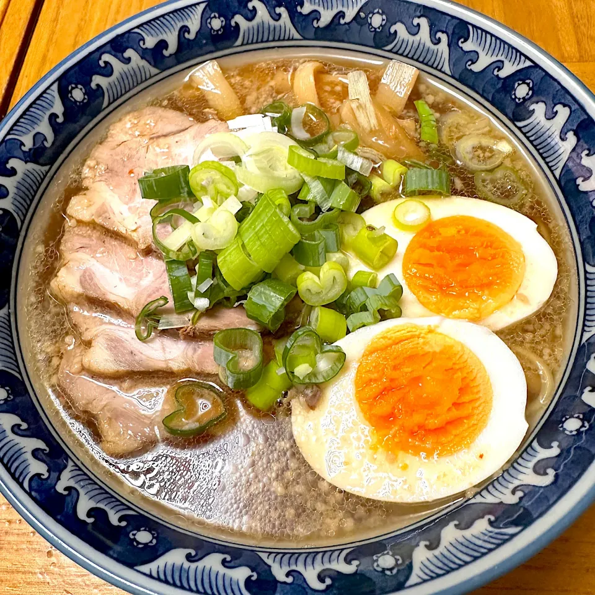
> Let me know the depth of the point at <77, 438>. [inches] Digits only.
7
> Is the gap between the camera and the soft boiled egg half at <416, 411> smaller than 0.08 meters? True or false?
False.
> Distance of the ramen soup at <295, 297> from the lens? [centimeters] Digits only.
19
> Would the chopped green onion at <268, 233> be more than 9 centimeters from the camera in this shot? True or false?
True.
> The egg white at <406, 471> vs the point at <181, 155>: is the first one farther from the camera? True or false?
False.
